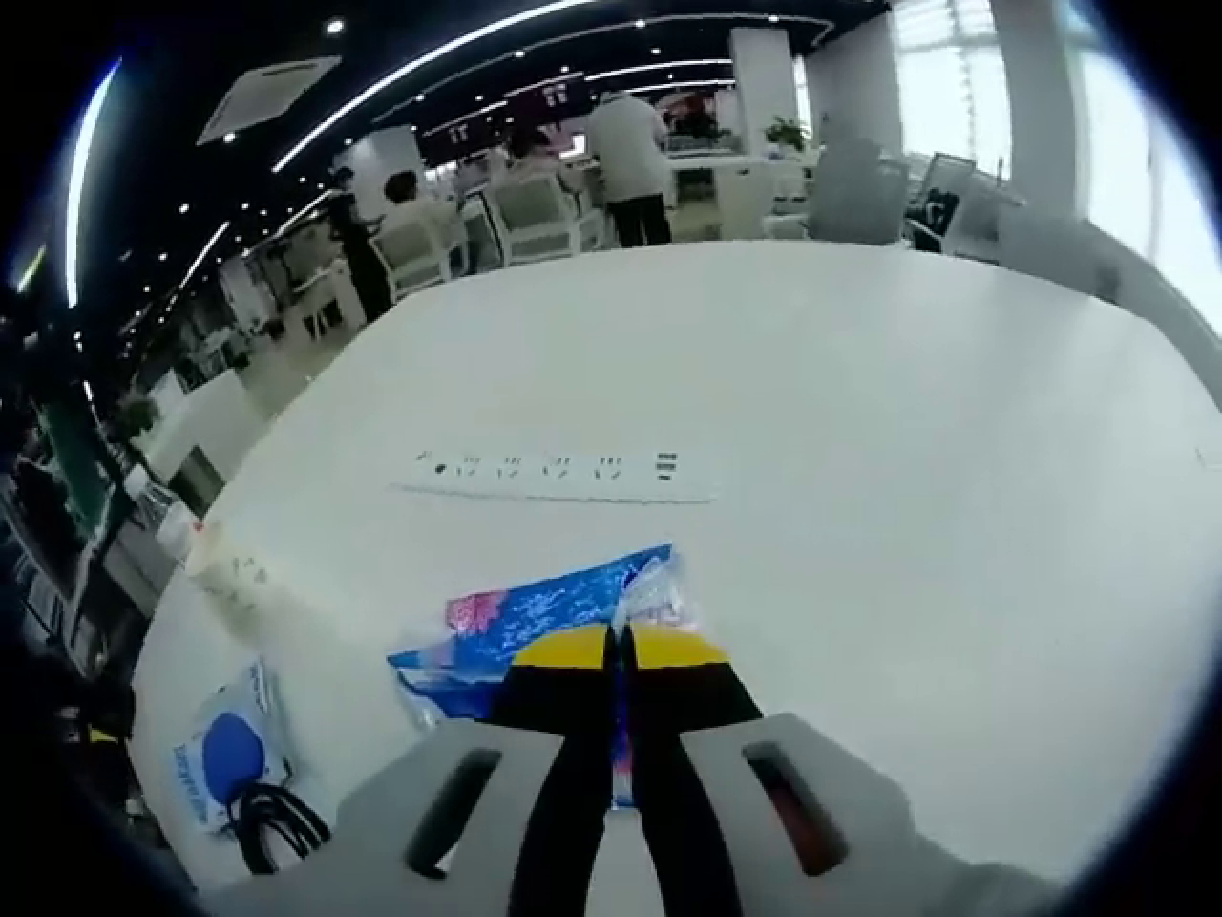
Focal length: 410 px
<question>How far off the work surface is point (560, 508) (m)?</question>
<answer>It's 0.000m up.</answer>
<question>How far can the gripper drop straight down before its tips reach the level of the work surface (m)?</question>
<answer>I'd estimate 0.080m.</answer>
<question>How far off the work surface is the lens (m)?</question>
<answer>It's 0.208m up.</answer>
